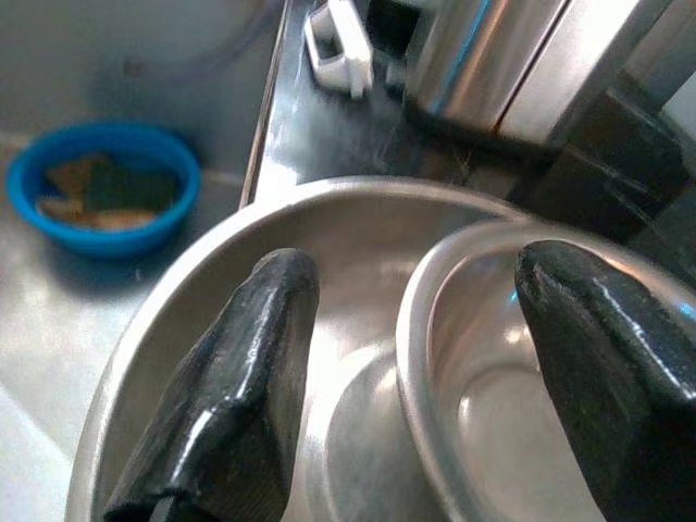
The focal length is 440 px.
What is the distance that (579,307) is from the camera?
72mm

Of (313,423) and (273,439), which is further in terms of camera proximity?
(313,423)

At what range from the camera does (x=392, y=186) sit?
16.4 cm

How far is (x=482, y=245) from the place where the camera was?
0.457ft

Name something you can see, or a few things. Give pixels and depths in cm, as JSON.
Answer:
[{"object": "smaller steel bowl", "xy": [479, 381], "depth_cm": 14.5}, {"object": "wide steel dish", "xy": [327, 239], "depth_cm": 15.7}]

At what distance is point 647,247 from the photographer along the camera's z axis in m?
0.253

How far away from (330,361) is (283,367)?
77 mm

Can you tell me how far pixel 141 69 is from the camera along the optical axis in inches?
15.97

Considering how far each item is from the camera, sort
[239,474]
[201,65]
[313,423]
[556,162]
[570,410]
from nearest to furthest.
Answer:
[239,474] < [570,410] < [313,423] < [556,162] < [201,65]

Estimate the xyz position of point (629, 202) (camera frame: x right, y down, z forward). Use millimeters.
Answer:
(187, -34, 283)

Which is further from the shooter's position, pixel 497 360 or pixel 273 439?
pixel 497 360

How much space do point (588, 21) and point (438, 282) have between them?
0.592 feet

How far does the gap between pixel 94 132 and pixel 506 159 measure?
389 mm

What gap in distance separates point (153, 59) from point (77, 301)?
229 millimetres

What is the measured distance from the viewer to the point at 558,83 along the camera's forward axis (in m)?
0.242

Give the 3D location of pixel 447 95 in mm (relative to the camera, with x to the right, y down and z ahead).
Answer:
(59, -90, 246)

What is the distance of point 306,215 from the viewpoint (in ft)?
0.496

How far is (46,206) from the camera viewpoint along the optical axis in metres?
0.405
